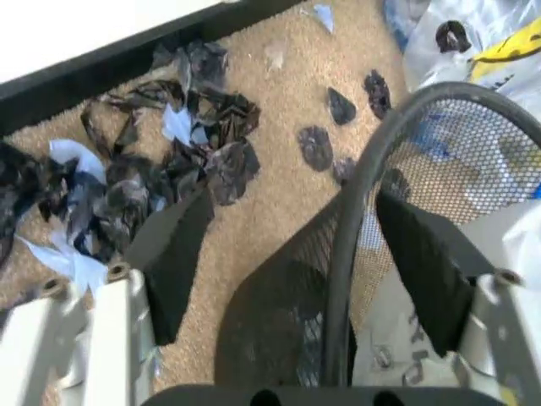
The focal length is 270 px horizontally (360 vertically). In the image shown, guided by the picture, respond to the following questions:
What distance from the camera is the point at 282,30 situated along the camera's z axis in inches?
19.07

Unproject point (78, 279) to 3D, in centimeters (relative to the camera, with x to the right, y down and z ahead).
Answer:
(-19.3, 5.6, 27.4)

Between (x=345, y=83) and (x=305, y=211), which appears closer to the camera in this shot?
(x=305, y=211)

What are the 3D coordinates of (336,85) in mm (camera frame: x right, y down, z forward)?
(124, -167, 506)

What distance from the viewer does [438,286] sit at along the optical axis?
9.7 cm

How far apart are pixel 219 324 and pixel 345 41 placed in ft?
1.524

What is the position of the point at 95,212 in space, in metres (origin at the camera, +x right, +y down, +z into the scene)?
(-0.182, 0.006, 0.283)

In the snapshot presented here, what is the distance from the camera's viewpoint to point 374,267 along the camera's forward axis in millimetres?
427

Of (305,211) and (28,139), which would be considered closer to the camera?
(28,139)

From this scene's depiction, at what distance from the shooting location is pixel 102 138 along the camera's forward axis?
0.323 m

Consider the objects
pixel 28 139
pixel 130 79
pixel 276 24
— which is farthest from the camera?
pixel 276 24

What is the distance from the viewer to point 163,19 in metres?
0.332

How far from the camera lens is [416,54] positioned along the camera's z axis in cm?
54.7

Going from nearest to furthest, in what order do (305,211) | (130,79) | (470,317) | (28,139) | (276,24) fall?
(470,317) → (28,139) → (130,79) → (305,211) → (276,24)

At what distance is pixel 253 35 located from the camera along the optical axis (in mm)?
454

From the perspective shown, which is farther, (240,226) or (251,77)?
(251,77)

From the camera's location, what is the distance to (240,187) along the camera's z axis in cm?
37.8

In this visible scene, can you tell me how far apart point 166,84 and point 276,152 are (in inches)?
6.72

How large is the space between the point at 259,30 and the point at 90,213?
0.338 m

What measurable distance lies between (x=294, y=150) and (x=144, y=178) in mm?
223

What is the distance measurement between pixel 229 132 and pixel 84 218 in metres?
0.191

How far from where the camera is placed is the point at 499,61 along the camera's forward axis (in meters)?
0.459

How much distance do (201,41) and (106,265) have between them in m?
0.259
